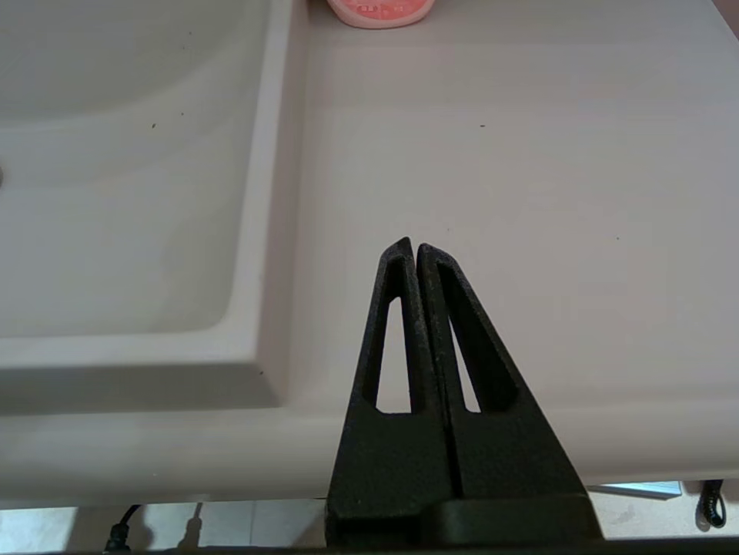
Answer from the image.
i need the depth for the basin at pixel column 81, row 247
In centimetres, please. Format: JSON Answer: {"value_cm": 36.0}
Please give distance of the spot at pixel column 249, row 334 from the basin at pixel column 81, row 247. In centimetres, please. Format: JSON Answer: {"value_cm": 21.8}
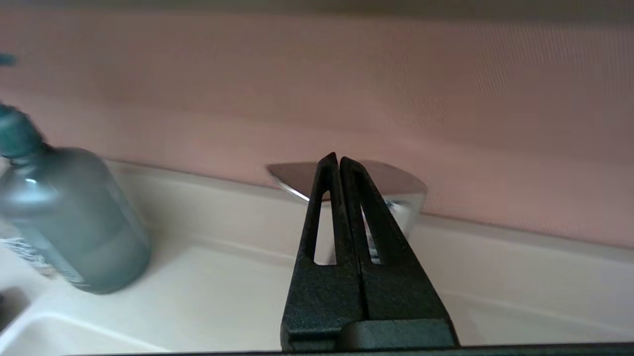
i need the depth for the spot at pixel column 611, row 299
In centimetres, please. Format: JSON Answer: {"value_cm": 22.2}
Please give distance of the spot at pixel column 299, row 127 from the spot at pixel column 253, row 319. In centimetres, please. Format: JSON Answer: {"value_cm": 17.1}
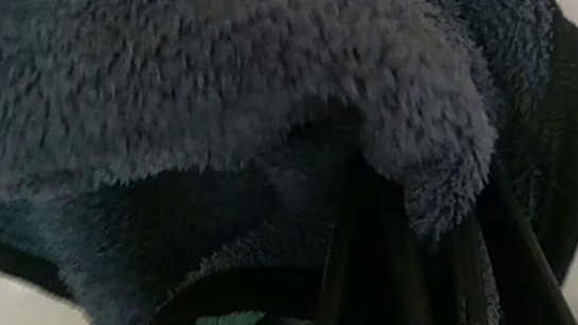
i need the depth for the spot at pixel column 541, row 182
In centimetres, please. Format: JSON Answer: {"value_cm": 13.1}
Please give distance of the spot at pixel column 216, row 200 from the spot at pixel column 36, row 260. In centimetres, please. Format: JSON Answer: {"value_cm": 4.4}
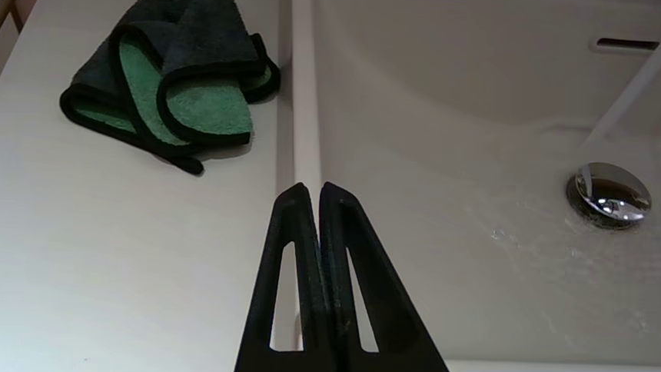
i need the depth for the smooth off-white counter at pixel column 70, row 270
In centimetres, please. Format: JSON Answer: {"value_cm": 27.7}
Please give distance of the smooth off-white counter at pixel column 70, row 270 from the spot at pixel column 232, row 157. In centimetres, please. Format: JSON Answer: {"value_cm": 13.5}
